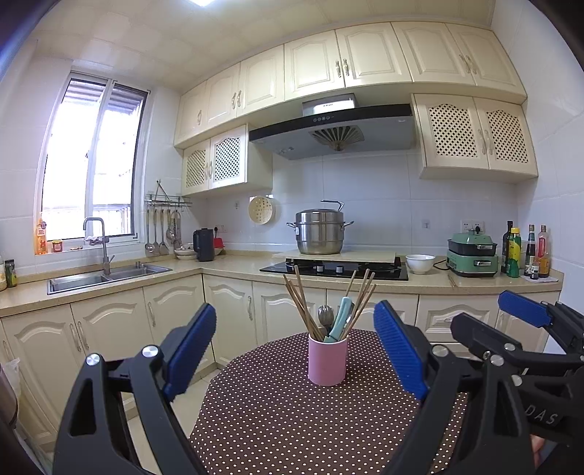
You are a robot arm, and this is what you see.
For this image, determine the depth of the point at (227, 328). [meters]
1.288 meters
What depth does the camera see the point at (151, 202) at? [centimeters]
150.2 centimeters
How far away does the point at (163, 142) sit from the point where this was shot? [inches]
60.7 inches
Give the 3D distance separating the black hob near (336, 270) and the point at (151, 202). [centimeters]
147.7 centimeters
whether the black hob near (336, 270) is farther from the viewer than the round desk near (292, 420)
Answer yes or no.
yes
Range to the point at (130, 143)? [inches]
53.2 inches
